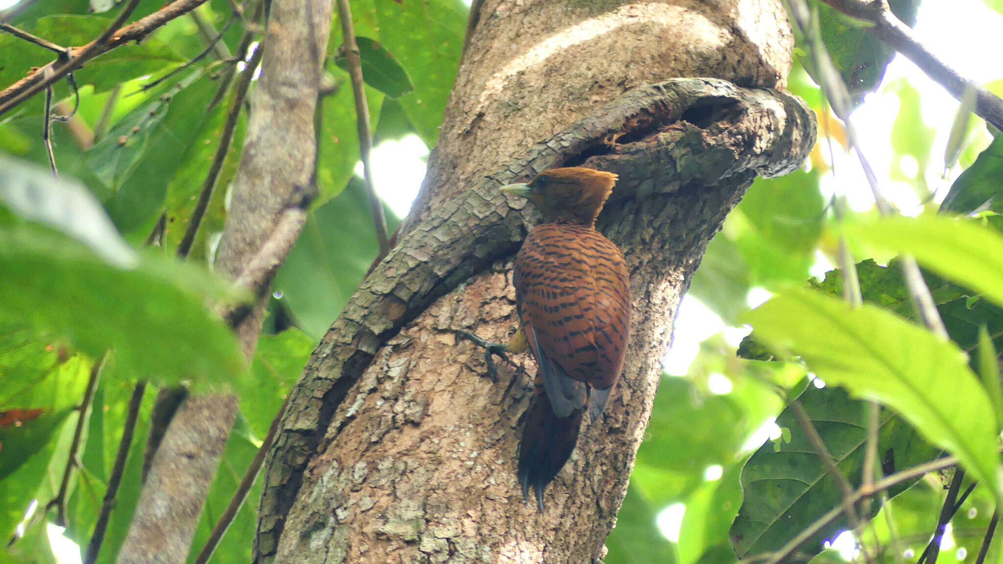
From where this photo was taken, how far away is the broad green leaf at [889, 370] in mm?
497 millimeters.

